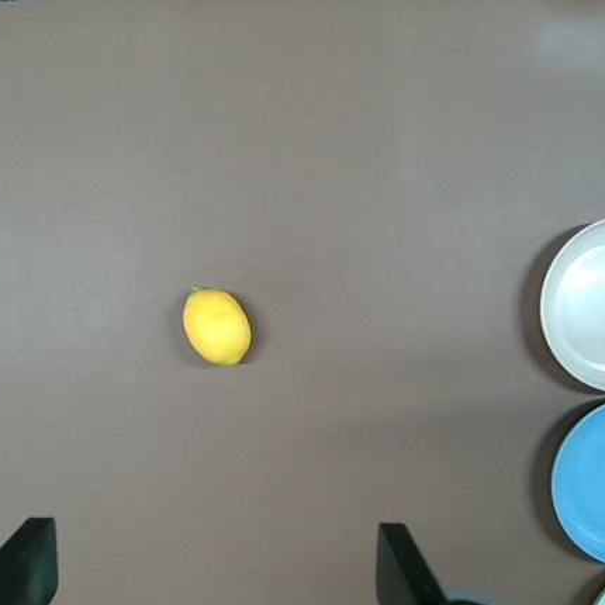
### The gripper must shift which way to line up with the lemon at (217, 329), left or right?
left

### From the tips of the fingers, how far forward along the approach axis is the lemon at (217, 329)? (in cm)
around 39.7 cm

